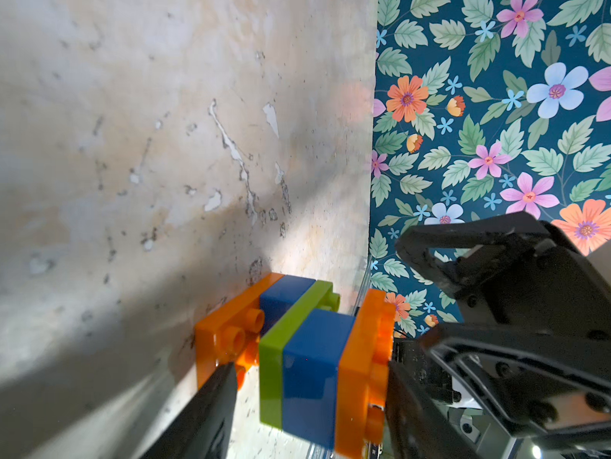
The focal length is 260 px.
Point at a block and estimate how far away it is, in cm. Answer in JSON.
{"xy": [312, 351], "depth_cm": 8.5}
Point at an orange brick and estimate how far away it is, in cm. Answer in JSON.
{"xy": [369, 347], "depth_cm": 8.9}
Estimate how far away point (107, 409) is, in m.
0.073
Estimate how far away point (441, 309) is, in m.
0.720
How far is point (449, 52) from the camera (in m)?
0.543
